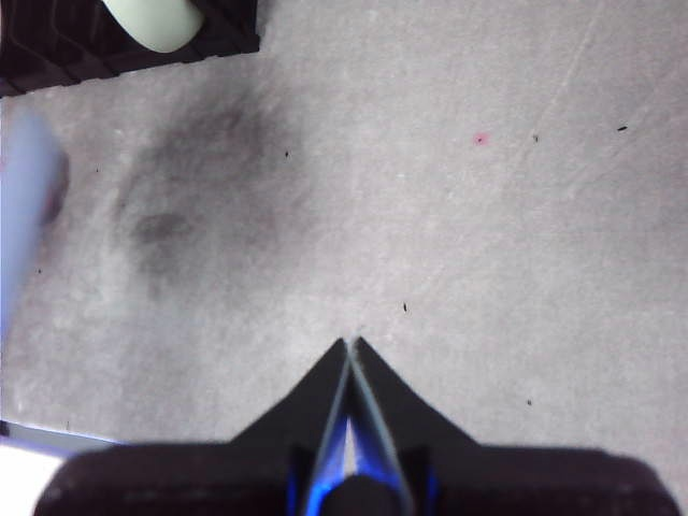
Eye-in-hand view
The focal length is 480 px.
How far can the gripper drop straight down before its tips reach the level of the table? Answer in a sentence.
The tool tip's height over the table is 22.2 centimeters.
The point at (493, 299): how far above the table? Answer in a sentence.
Relative to the table, the height of the point at (493, 299) is 0.0 centimeters.
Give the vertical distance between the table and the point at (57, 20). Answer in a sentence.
The point at (57, 20) is 7.5 centimeters above the table.
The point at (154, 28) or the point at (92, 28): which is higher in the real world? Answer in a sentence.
The one that's higher is the point at (154, 28).
